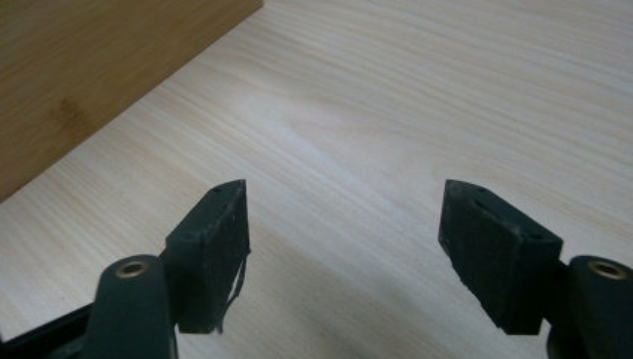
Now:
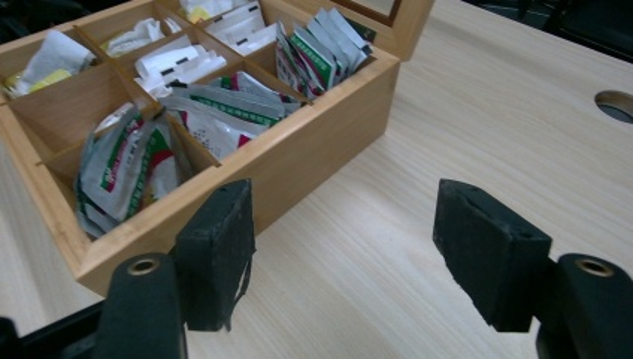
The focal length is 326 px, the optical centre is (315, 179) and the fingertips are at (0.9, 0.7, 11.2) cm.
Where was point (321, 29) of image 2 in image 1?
out of view
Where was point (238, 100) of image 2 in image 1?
out of view
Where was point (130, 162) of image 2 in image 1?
out of view
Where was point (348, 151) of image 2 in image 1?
[215, 29]
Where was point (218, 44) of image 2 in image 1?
out of view
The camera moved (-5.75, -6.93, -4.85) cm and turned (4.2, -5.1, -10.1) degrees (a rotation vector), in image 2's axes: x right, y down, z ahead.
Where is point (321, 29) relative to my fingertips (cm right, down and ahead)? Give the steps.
Same point in image 1: out of view, so can't triangulate
Estimated depth ≈ 23.6 cm
Right of the camera = (x − centre x) × depth / focal length = (321 − 315) × 23.6 / 326 = 0.4 cm
Down from the camera = (y − centre y) × depth / focal length = (29 − 179) × 23.6 / 326 = -10.9 cm
From the fingertips = (right, down, depth) − fingertips = (0.4, -10.9, 23.6) − (0.9, 0.7, 11.2) = (-0.5, -11.6, 12.4) cm
Is that point where the fingertips would close? no
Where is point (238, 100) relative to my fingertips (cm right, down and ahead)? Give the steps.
Same point in image 1: out of view, so can't triangulate
Estimated depth ≈ 19.9 cm
Right of the camera = (x − centre x) × depth / focal length = (238 − 315) × 19.9 / 326 = -4.7 cm
Down from the camera = (y − centre y) × depth / focal length = (100 − 179) × 19.9 / 326 = -4.8 cm
From the fingertips = (right, down, depth) − fingertips = (-4.7, -4.8, 19.9) − (0.9, 0.7, 11.2) = (-5.6, -5.5, 8.7) cm
Is that point where the fingertips would close? no
